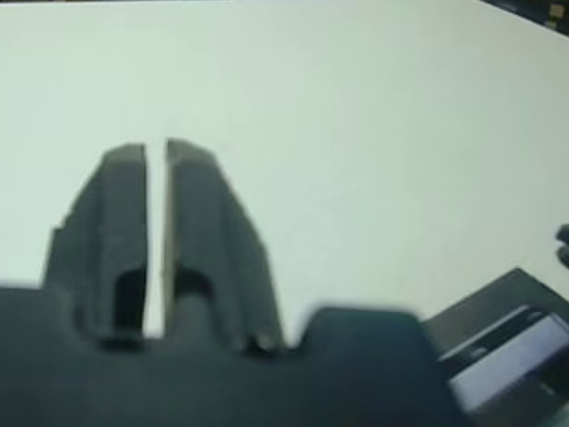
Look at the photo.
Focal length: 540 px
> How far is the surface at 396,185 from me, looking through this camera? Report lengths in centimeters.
roughly 45 cm
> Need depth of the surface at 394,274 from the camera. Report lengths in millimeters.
roughly 352 mm
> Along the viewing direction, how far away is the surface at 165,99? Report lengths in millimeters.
roughly 502 mm
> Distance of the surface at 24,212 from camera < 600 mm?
yes
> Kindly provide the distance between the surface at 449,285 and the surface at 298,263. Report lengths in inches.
roughly 4 in
